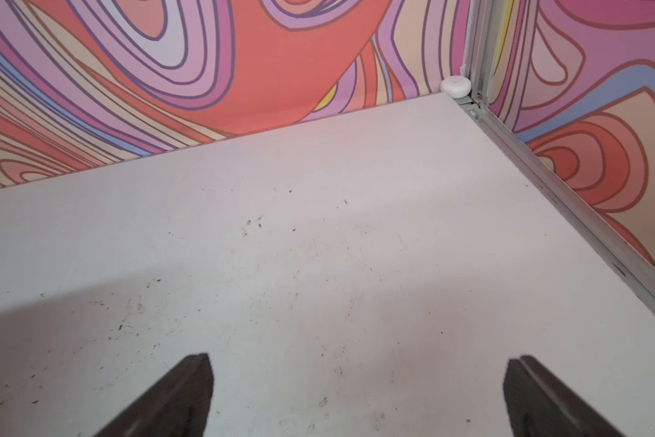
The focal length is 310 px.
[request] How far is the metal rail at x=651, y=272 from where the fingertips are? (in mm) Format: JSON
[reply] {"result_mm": 314}
